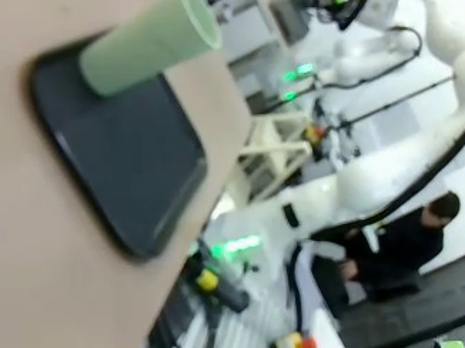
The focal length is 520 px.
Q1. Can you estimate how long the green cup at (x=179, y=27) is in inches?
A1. 7.1

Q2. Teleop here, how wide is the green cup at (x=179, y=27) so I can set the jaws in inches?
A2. 2.8

